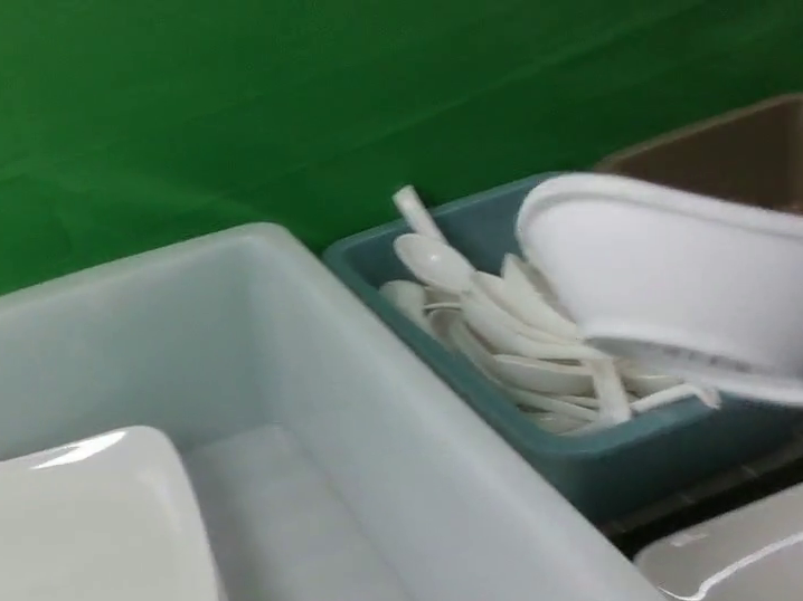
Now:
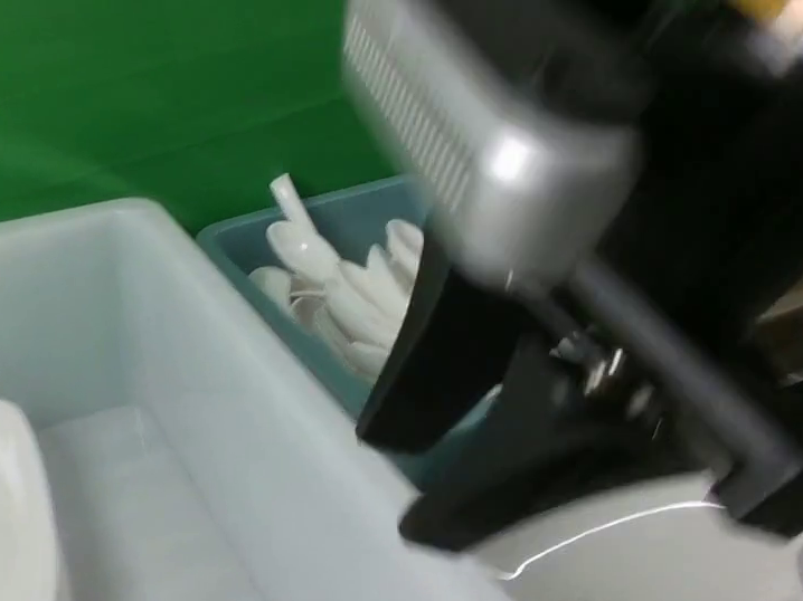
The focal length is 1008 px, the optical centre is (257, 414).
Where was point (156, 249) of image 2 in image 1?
[291, 271]
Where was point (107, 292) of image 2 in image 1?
[243, 314]
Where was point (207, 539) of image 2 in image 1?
[356, 555]
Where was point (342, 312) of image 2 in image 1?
[481, 323]
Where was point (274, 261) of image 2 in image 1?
[405, 275]
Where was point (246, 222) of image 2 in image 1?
[372, 237]
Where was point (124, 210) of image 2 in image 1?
[251, 236]
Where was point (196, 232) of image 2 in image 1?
[321, 251]
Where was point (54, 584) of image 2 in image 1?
out of view
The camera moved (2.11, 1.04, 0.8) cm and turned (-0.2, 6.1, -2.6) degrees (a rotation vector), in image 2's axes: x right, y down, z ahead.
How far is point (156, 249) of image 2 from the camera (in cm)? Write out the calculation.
Same point in image 1: (291, 271)
Lens distortion: small
With the camera's turn undone = (291, 271) rotated by (0.2, -6.1, 2.6) degrees = (190, 266)
Parallax in x = 190 - 156 = 34 px
Pixels from centre = 190 - 257 = -67 px
Depth = (focal length * move right - pixels from centre * move ahead) / parallax = (1008 * 2.11 - (-67) * 0.8) / 34 = (2126.88 - (-53.6)) / 34 = 2180.48 / 34 = 64.1 cm
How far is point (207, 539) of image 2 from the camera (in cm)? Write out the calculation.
Same point in image 1: (356, 555)
Lens distortion: small
With the camera's turn undone = (356, 555) rotated by (0.2, -6.1, 2.6) degrees = (242, 553)
Parallax in x = 242 - 207 = 35 px
Pixels from centre = 242 - 257 = -15 px
Depth = (focal length * move right - pixels from centre * move ahead) / parallax = (1008 * 2.11 - (-15) * 0.8) / 35 = (2126.88 - (-12)) / 35 = 2138.88 / 35 = 61.1 cm
